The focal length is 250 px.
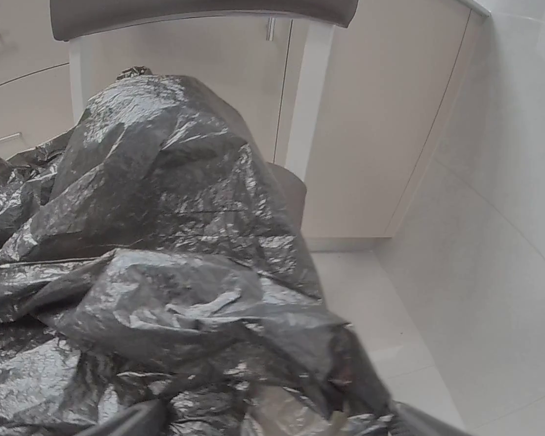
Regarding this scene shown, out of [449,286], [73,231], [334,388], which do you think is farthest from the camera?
[449,286]

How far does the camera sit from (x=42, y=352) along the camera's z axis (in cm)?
6.3

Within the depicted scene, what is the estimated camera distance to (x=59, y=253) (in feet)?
0.286

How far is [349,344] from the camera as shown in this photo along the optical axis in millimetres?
70

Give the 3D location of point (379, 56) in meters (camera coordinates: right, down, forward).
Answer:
(0.210, -0.335, 0.465)

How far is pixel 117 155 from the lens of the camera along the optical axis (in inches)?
3.65

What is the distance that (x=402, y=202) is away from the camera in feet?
2.278

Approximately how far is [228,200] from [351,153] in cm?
54.5

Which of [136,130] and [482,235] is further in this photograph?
[482,235]

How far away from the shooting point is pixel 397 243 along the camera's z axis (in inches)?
29.50

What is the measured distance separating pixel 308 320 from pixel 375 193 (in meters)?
0.658

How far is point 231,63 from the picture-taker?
444 millimetres

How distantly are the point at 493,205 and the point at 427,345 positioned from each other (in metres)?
0.418

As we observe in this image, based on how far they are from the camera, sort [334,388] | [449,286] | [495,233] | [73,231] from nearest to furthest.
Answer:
[334,388], [73,231], [495,233], [449,286]

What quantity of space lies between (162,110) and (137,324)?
0.293 feet

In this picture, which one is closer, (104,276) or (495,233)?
(104,276)

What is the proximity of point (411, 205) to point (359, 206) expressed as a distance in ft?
0.543

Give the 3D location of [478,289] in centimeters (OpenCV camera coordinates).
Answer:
(46.2, 13.5, 45.5)

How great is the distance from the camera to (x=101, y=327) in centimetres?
6.4

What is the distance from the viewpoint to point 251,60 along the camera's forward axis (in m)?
0.446

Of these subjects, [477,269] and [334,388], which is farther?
[477,269]

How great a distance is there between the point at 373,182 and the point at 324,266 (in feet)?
0.999

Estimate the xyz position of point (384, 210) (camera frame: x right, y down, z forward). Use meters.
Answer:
(0.321, -0.029, 0.706)
